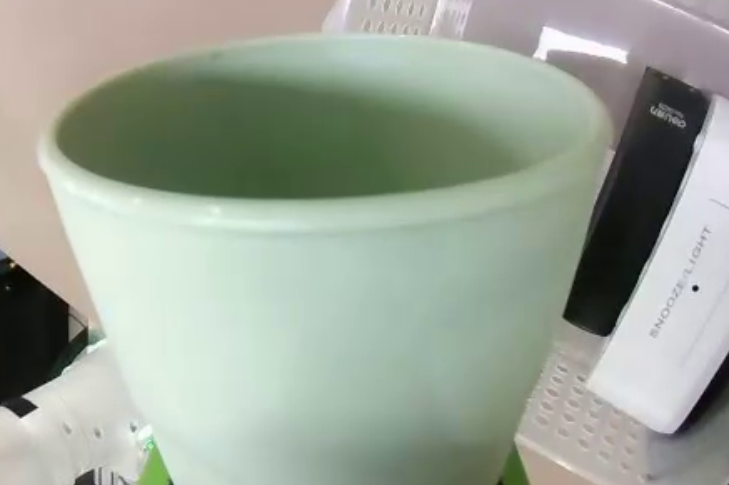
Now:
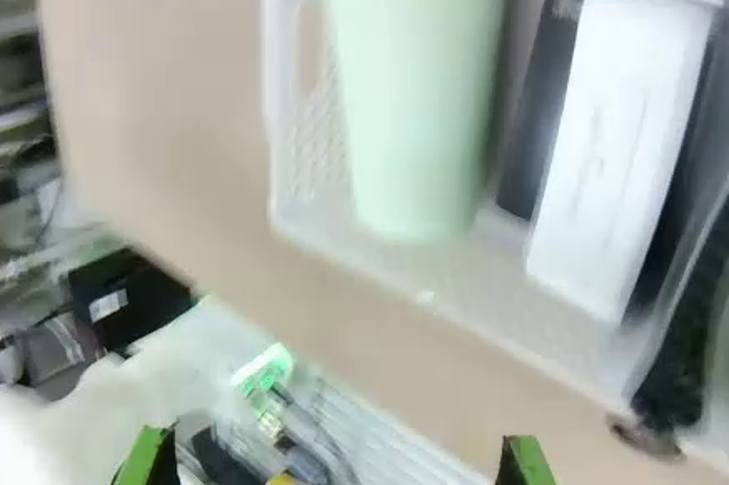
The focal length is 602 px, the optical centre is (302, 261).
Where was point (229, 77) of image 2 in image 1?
hidden
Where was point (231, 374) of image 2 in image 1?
[133, 432]
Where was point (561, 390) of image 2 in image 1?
[549, 482]
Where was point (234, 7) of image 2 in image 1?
[228, 39]
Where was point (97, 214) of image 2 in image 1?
[2, 243]
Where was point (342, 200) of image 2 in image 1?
hidden
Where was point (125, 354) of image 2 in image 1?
[24, 402]
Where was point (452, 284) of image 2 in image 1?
hidden
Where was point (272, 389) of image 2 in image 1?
hidden
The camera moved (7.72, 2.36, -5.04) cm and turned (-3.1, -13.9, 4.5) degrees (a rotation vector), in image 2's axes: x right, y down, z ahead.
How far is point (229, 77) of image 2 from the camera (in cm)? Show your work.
In image 1: hidden, so can't triangulate
Estimated depth ≈ 44.1 cm
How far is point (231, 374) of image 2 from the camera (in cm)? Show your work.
In image 1: (133, 432)
Lens distortion: too large to triangulate
Estimated depth ≈ 73.9 cm
